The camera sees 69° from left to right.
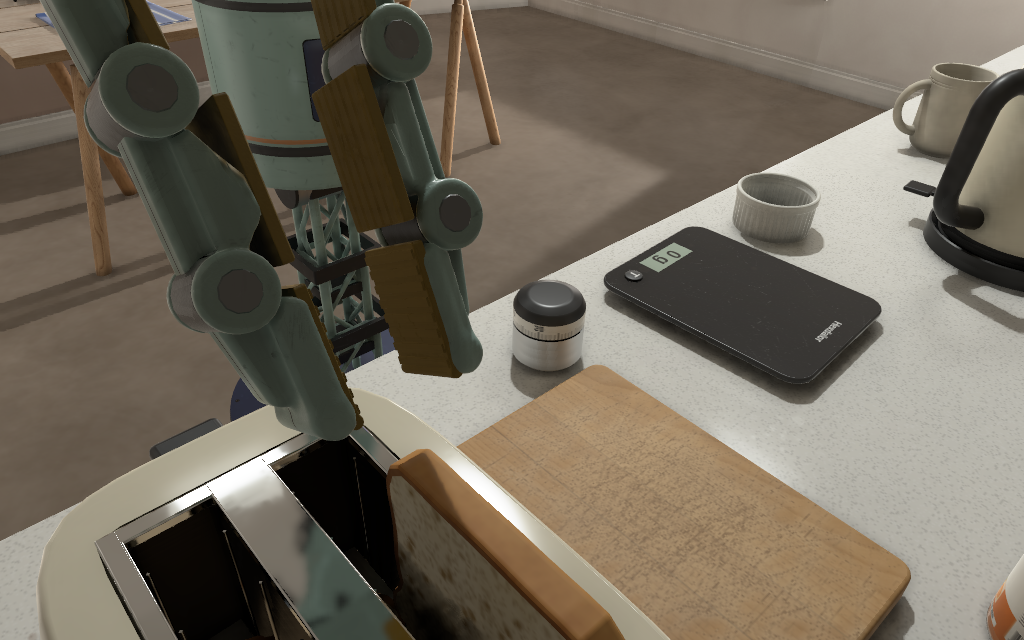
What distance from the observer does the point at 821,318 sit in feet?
2.230

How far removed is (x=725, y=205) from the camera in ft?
2.947

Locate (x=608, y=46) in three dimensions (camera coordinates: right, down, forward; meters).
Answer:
(0.598, -1.696, 4.593)

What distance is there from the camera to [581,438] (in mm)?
544

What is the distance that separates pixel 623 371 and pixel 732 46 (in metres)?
4.169

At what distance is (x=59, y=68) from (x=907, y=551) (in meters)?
2.782

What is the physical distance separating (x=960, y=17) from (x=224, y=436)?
4.043 meters

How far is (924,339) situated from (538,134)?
2.887 meters

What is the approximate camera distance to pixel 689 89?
13.043 ft

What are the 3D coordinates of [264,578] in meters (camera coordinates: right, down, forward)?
(-0.087, 0.091, 0.260)

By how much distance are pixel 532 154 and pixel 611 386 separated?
276.2cm

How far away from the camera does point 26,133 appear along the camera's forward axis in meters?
3.146

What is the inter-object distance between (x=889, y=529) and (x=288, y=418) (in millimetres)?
457

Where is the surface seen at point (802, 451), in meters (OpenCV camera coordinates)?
(0.223, 0.101, 0.568)

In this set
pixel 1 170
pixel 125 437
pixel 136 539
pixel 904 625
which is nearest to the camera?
pixel 136 539

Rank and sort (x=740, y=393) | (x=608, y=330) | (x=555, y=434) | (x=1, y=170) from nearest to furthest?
(x=555, y=434) → (x=740, y=393) → (x=608, y=330) → (x=1, y=170)

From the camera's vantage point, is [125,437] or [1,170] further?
[1,170]

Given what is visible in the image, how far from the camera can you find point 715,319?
26.58 inches

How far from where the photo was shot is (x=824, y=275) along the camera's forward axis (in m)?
0.774

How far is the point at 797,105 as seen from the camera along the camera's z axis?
3.810m

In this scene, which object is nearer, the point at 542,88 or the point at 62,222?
the point at 62,222

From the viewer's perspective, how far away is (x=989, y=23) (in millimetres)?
3321

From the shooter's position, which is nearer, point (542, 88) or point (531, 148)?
point (531, 148)
